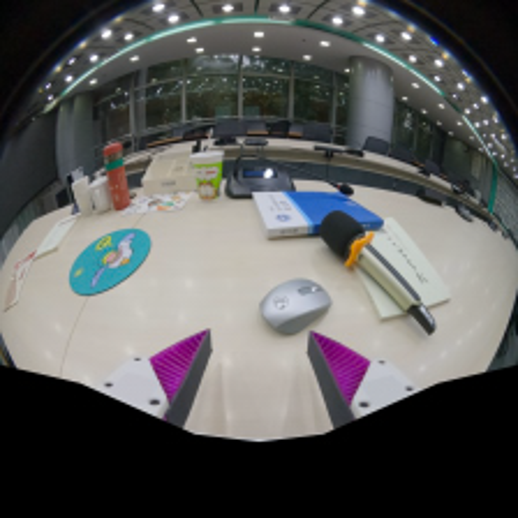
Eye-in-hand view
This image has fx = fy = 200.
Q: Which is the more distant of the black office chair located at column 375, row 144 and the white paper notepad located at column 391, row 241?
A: The black office chair.
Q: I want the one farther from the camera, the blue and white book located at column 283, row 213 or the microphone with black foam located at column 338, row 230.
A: The blue and white book.
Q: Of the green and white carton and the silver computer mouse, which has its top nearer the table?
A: The silver computer mouse.
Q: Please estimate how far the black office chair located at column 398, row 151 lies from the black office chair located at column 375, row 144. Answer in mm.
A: 820 mm.
